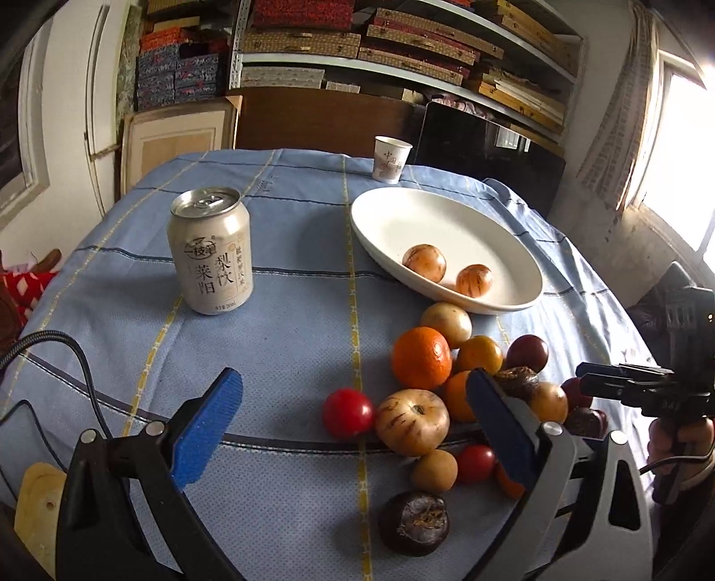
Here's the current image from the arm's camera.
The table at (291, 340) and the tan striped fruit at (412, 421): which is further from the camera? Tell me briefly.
Farther: the table

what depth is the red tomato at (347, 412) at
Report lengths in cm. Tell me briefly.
The red tomato at (347, 412) sits about 14.6 centimeters away.

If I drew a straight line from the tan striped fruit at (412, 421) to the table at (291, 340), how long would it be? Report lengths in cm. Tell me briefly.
About 11.1 centimeters apart.

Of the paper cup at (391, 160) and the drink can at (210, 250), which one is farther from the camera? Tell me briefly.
The paper cup.

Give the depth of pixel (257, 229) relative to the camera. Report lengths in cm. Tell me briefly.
Approximately 30.8 centimeters.

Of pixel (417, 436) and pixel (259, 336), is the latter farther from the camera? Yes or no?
Yes

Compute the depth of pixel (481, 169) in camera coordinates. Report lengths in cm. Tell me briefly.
120.7 centimeters from the camera.

